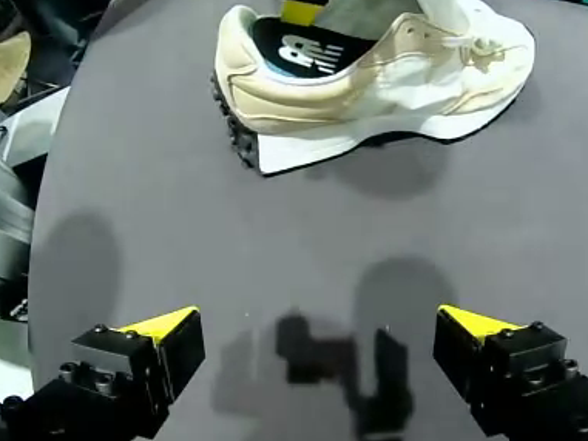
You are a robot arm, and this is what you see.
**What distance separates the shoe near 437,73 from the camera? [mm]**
Estimated at 196 millimetres.

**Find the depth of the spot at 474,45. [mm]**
About 182 millimetres from the camera.

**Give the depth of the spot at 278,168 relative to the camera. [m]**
The spot at 278,168 sits about 0.255 metres away.

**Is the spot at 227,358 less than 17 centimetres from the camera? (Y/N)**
N

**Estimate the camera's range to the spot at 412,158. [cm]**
I'd estimate 24.7 centimetres.

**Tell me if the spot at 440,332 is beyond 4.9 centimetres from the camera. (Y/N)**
Y

